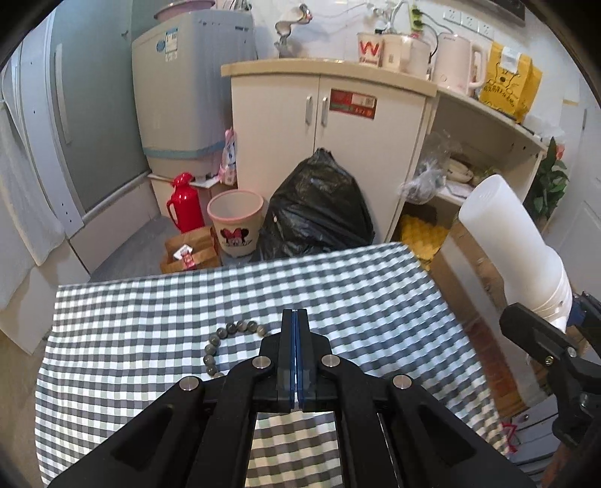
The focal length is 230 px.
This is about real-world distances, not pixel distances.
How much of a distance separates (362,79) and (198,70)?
594mm

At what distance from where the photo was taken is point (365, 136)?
64.2 centimetres

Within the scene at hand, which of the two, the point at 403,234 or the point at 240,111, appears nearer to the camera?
the point at 240,111

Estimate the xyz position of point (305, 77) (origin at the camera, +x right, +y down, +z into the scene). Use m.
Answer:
(0.045, -0.579, 0.576)

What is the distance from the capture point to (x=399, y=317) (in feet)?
0.827

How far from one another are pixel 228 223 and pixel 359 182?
0.512m

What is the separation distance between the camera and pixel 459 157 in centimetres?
76.6

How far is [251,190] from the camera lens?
3.263 feet

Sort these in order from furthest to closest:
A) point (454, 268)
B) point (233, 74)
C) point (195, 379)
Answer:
point (233, 74) → point (454, 268) → point (195, 379)

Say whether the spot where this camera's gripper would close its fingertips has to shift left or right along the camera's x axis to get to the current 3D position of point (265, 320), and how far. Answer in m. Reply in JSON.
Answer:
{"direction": "left", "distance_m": 0.029}

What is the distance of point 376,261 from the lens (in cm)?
31.1

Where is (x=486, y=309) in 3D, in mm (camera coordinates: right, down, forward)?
(231, 62, 198)

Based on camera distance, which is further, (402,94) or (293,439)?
(402,94)

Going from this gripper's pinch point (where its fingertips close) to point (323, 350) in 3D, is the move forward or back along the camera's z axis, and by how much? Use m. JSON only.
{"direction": "back", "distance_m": 0.040}

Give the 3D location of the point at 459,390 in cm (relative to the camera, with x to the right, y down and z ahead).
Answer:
(18.5, 14.7, 17.3)

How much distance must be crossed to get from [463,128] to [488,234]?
1.120 m

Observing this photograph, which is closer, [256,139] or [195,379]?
[195,379]

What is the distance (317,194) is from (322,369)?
0.692 metres

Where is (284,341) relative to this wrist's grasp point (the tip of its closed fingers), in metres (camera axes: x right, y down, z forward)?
(-0.003, 0.000, -0.038)

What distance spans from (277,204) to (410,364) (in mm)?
682

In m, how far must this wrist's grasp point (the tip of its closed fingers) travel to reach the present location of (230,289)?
0.166

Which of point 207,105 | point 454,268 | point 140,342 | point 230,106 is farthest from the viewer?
point 230,106

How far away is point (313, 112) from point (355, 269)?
1.994ft

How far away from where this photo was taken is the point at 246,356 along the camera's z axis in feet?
0.721

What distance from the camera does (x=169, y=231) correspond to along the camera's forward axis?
3.771ft

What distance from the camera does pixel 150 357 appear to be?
0.202m

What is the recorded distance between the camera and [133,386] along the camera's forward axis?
0.571 ft
